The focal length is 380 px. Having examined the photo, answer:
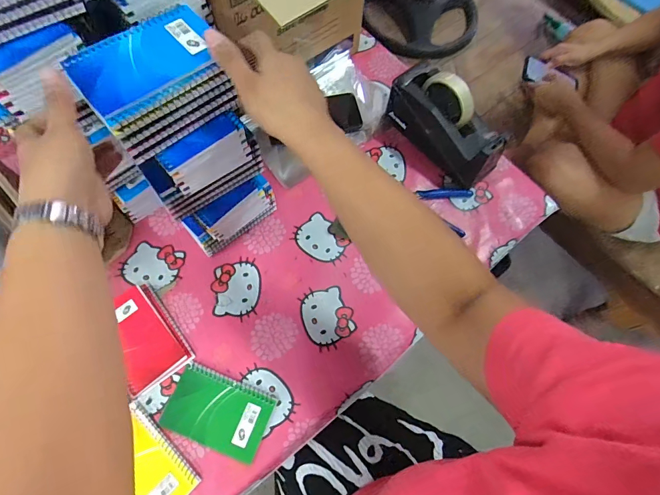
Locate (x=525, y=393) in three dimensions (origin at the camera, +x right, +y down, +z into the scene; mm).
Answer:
(133, 99, 256)

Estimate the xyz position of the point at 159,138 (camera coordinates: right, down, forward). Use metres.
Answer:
(-0.163, -0.105, 0.360)

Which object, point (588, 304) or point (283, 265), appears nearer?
point (283, 265)

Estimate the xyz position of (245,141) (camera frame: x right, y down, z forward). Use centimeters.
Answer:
(-9.3, -11.7, 41.6)

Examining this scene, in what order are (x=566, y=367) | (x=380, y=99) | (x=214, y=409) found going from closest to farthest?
(x=566, y=367) < (x=214, y=409) < (x=380, y=99)

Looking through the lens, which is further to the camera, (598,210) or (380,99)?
(598,210)

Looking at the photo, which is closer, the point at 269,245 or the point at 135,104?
the point at 135,104

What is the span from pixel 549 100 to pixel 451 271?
2.470ft

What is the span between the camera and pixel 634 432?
198 mm

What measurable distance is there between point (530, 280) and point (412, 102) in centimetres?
125.5

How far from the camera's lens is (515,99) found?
111.5cm

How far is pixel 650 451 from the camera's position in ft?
0.605

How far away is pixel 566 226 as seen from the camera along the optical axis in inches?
39.66

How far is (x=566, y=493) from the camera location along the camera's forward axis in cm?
20.3

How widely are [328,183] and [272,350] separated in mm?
277

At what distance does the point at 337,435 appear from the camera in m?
0.532

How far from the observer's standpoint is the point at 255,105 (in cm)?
34.0

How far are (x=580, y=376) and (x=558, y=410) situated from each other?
0.025 m

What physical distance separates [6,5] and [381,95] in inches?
20.41

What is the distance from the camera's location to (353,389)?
0.519 metres

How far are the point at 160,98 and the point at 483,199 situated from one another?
1.626ft

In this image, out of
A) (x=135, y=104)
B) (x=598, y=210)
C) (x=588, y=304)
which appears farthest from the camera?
(x=588, y=304)

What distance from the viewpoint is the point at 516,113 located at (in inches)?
44.64
